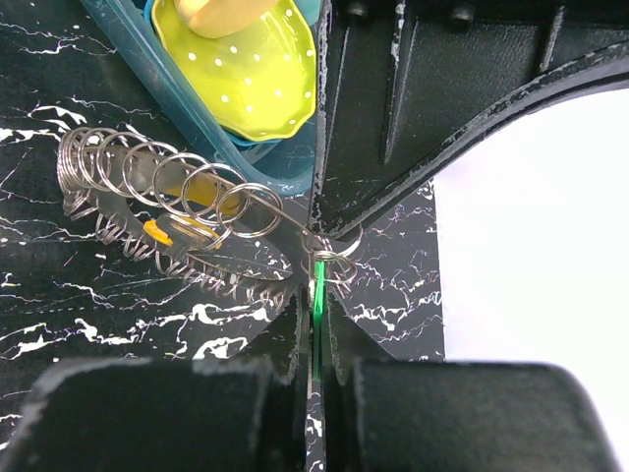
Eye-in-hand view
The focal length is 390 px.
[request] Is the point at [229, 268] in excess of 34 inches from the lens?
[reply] nope
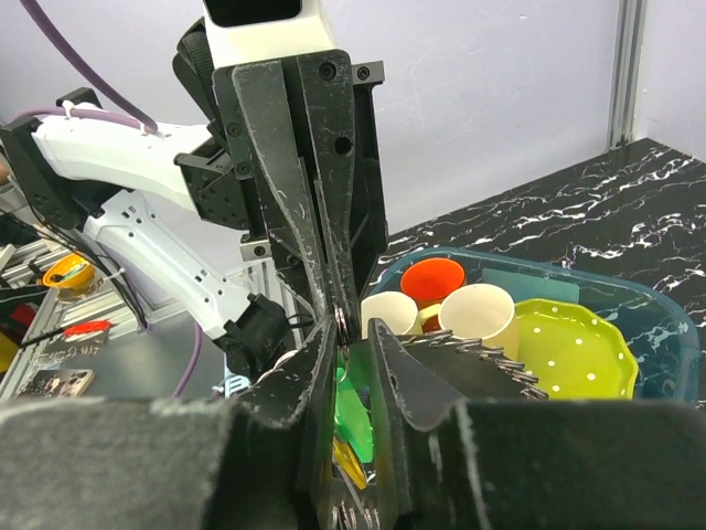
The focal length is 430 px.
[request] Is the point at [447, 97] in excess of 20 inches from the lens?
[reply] yep
